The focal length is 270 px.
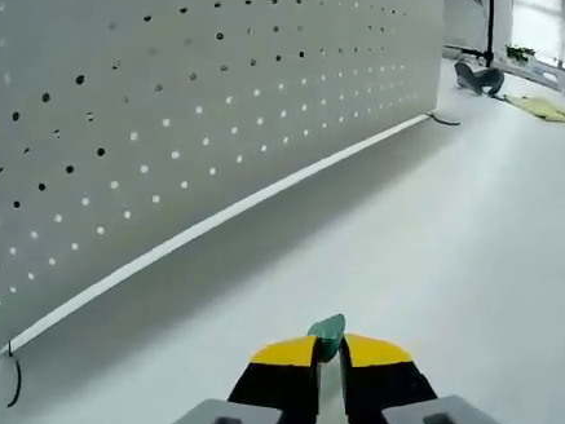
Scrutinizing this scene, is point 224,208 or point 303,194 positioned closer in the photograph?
point 224,208

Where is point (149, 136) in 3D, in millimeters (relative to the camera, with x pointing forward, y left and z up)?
(171, 95, 52)

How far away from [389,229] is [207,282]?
0.148 m

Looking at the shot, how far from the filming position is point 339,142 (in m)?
0.299

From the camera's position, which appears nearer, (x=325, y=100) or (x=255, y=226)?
(x=255, y=226)

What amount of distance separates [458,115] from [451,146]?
0.173 meters

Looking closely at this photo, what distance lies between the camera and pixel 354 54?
252mm

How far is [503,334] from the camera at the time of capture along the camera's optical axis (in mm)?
116

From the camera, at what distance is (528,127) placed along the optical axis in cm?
37.8

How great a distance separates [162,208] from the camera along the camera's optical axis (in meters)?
0.202

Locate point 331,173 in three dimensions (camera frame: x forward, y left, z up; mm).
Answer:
(287, -52, 41)

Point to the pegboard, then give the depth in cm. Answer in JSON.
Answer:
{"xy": [163, 85], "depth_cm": 16.1}

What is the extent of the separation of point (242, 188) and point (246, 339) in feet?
0.444

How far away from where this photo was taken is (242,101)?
20.5cm

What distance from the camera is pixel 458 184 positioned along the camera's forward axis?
24.7 cm

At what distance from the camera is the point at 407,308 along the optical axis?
15.0 cm

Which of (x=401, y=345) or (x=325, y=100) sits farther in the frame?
(x=325, y=100)

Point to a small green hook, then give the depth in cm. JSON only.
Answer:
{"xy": [327, 331], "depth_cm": 11.9}

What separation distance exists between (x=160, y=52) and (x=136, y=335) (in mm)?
189
